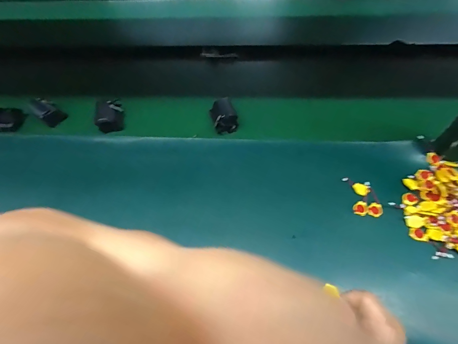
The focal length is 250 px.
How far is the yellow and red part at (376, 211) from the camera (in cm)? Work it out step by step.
Endpoints: (367, 210), (383, 210)
Real span ≈ 2.7 cm
Span in the image = 383 − 367 = 16 px
Distance = focal length × real span / span in the image = 250 × 2.7 / 16 = 42.2 cm
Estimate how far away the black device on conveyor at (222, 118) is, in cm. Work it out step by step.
Endpoints: (218, 99), (230, 133)
Real span ≈ 7.9 cm
Span in the image = √((230 − 218)² + (133 − 99)²) = 36 px
Distance = focal length × real span / span in the image = 250 × 7.9 / 36 = 54.9 cm
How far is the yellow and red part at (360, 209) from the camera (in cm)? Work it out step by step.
Endpoints: (352, 208), (367, 208)
Real span ≈ 2.7 cm
Span in the image = 367 − 352 = 15 px
Distance = focal length × real span / span in the image = 250 × 2.7 / 15 = 45.0 cm
